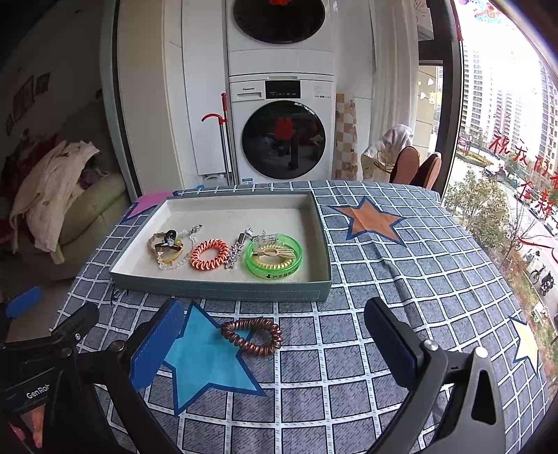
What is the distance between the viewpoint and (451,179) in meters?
0.83

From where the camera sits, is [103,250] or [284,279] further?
[103,250]

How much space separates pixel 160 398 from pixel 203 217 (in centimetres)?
30.9

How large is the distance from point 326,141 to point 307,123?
17.0 cm

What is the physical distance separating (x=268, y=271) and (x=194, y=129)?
1.19m

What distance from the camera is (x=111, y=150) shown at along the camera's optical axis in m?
0.87

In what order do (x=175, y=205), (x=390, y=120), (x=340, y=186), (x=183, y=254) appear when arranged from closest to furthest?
1. (x=183, y=254)
2. (x=175, y=205)
3. (x=340, y=186)
4. (x=390, y=120)

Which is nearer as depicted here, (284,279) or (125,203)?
(284,279)

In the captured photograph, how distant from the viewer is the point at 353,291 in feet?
0.79

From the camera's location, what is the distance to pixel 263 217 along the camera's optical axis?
374 mm

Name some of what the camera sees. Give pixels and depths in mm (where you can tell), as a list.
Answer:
- translucent green bangle (274,260)
- orange spiral coil (209,258): 290 mm
- spiral coil bracelet (252,336)
- checked tablecloth (401,314)
- blue star (206,360): 180 mm
- tray (220,290): 225 mm

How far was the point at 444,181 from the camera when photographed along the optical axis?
0.84 meters

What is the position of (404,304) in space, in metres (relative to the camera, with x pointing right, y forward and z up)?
(0.159, 0.216, -0.079)

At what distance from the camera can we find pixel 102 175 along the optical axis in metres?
0.87

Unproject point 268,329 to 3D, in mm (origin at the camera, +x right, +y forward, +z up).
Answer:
(-4, 195, -88)

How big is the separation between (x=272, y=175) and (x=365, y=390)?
49.85 inches

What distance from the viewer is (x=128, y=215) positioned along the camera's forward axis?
0.41 metres

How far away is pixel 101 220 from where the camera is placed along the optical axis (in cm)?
75.0
